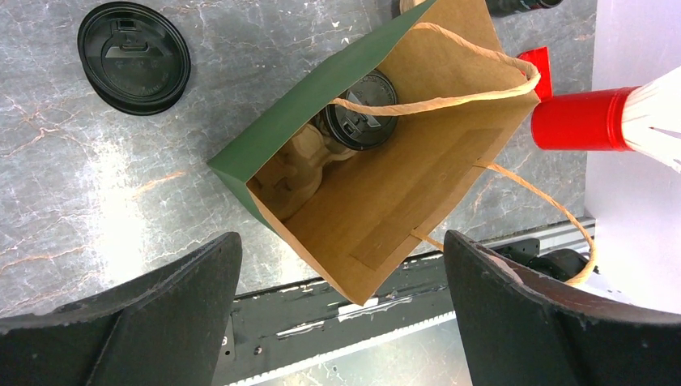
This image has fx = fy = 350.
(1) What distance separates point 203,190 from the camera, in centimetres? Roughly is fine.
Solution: Approx. 43 centimetres
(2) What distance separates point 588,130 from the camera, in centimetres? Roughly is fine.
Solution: Approx. 58 centimetres
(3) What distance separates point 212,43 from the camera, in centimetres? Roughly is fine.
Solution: Approx. 41 centimetres
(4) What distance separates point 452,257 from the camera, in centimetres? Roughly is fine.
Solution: Approx. 14 centimetres
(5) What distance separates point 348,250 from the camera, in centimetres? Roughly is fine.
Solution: Approx. 28 centimetres
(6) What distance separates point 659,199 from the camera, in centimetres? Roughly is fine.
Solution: Approx. 69 centimetres
